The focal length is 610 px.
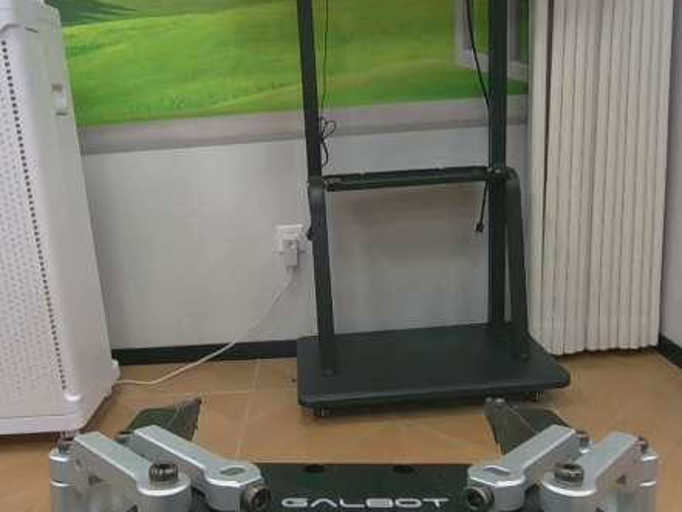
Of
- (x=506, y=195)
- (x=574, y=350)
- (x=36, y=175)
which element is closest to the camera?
(x=36, y=175)

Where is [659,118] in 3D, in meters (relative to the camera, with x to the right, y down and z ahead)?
(0.860, -0.372, 1.670)

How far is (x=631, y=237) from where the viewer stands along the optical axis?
1741 millimetres

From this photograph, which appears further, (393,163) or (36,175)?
(393,163)

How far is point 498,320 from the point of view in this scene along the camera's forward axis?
72.10 inches

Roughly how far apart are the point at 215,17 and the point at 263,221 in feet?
1.970

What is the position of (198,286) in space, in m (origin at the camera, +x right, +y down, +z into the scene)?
(-0.451, 0.098, 1.893)

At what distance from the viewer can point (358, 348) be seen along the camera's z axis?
1.773m

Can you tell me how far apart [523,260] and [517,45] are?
62.3 cm

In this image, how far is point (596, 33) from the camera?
5.318 ft

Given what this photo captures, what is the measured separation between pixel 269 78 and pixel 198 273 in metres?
0.631

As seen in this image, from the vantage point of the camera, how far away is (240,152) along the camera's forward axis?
1.800 meters

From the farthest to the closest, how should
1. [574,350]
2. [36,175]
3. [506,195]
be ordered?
1. [574,350]
2. [506,195]
3. [36,175]

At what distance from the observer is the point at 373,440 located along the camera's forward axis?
4.751 feet

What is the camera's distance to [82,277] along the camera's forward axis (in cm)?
149.6

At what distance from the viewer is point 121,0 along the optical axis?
66.44 inches

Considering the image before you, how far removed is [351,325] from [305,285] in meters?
0.203

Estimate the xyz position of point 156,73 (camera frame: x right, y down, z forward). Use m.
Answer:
(-0.534, -0.529, 1.738)

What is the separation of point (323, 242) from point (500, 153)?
1.836ft

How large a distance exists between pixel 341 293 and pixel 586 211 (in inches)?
29.79

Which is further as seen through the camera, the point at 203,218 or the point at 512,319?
the point at 203,218

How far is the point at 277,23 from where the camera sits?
1719 mm
